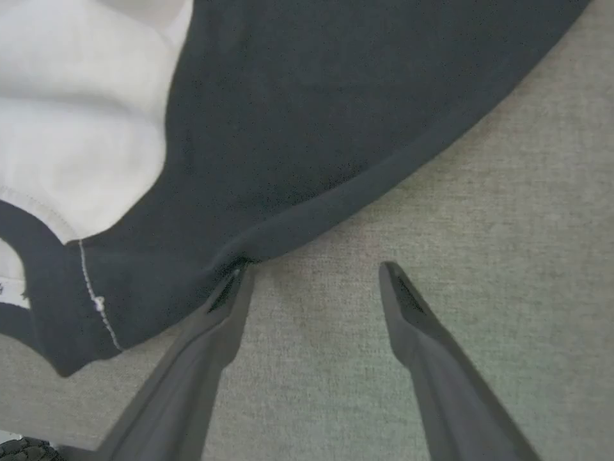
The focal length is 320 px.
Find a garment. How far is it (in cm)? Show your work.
Location: (328, 90)
Edges: (189, 27), (329, 227)
Apparent size = sqrt((329 - 189)^2 + (227 - 27)^2) = 244 px
Physical size ≈ 8.7 cm
Distance = focal length * physical size / apparent size = 320 * 8.7 / 244 = 11.4 cm
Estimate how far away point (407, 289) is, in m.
0.094
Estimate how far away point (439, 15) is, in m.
0.110
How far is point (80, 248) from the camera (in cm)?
11.5
